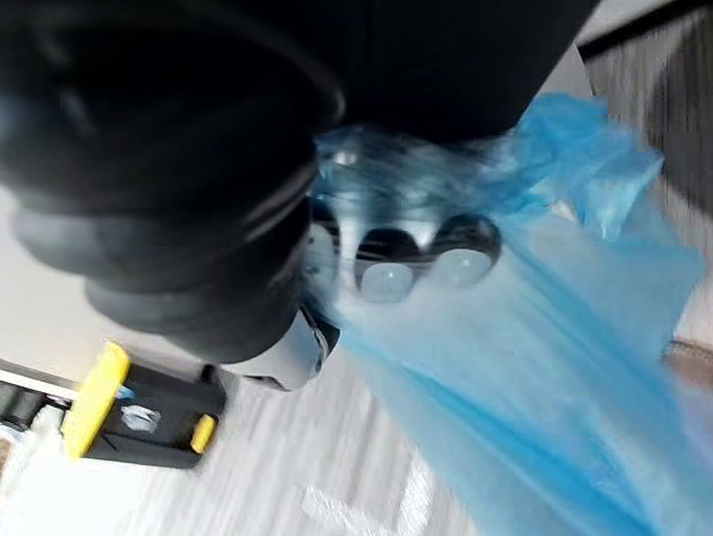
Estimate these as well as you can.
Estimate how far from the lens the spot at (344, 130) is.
7.2cm
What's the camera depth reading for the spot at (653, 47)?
69.0cm
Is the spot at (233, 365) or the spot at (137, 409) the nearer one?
the spot at (233, 365)
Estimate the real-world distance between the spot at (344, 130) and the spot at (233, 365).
6.2cm
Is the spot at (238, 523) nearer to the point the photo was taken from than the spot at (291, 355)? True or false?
false
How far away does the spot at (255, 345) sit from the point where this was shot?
8.3cm
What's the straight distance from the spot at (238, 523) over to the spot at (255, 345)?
113.8cm
